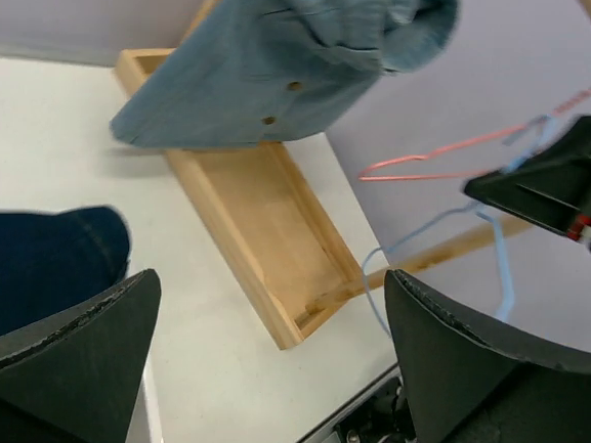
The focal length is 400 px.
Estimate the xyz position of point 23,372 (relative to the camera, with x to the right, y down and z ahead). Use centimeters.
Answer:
(-4.9, 2.7, 7.0)

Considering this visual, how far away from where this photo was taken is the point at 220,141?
26.40 inches

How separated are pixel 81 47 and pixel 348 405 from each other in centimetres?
77.6

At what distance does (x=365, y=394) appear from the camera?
2.436 ft

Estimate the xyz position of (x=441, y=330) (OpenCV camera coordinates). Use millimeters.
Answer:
(35, 26, 95)

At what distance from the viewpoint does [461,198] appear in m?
0.881

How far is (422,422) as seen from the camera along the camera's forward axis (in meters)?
0.109

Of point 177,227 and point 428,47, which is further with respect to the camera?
point 177,227

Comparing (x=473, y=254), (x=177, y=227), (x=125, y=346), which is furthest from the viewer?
(x=473, y=254)

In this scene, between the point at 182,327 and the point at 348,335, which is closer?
the point at 182,327

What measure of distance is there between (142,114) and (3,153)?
0.680ft

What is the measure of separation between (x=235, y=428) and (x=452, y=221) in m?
0.626

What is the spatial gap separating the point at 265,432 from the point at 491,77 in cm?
76.9

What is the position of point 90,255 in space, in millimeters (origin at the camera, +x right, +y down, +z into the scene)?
(-179, 30, 346)

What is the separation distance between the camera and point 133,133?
0.538 metres

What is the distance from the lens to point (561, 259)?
76.9cm

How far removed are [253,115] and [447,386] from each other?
59.5 centimetres

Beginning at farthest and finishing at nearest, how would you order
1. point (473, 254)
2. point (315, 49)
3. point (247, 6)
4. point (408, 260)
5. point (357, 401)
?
point (473, 254), point (357, 401), point (408, 260), point (315, 49), point (247, 6)

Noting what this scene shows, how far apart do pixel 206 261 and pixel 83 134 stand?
0.275m

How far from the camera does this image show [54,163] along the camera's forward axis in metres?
0.571

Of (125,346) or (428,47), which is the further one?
(428,47)

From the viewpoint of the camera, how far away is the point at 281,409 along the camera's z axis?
62.5cm

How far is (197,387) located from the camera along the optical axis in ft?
1.831
